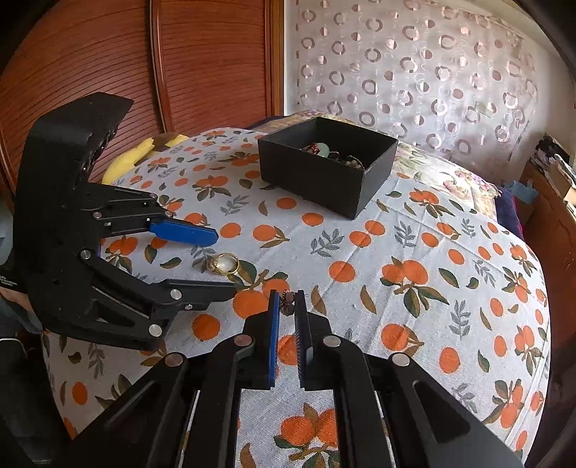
<question>Tell me: point (x=184, y=378) or point (x=200, y=142), which is nearer the camera?</question>
<answer>It looks like point (x=184, y=378) is nearer.</answer>
<question>What is the range offset of point (x=143, y=170) behind point (x=174, y=303)?</question>
<answer>The gap is 21.3 centimetres.</answer>
<question>Distance of point (x=203, y=78) from the lens?</question>
<answer>About 75.1 centimetres.</answer>
<question>what is distance of point (x=468, y=172) to the camera</question>
<answer>Somewhere near 90.3 centimetres.</answer>
<question>Looking at this photo, what's the depth of point (x=215, y=339)?</question>
<answer>Maybe 13.6 centimetres.</answer>
